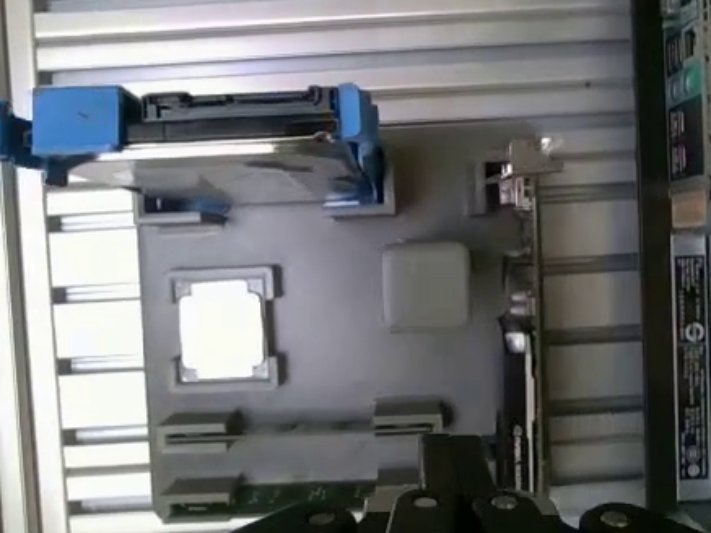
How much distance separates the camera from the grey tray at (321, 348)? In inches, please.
13.7 inches
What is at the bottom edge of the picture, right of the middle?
It is the robot's dark gripper, with round screw heads on it.
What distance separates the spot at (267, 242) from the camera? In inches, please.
13.7 inches
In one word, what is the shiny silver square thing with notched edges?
Chip
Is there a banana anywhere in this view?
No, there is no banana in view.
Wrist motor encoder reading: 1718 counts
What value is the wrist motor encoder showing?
1718 counts
